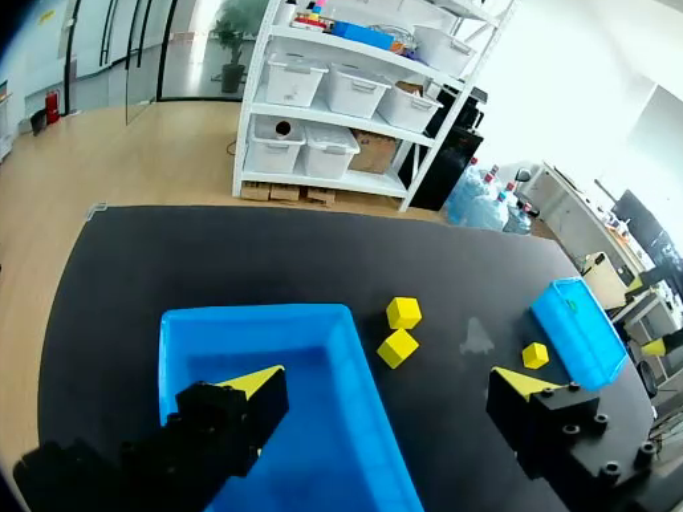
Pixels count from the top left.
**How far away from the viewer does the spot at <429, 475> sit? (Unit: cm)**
21 cm

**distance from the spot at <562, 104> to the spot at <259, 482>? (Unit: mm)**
3421 mm

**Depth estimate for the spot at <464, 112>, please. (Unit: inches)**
59 in

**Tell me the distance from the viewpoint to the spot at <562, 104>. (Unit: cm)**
190 cm

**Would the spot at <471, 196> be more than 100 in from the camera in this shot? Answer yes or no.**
no

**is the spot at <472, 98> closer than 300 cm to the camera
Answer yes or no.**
yes

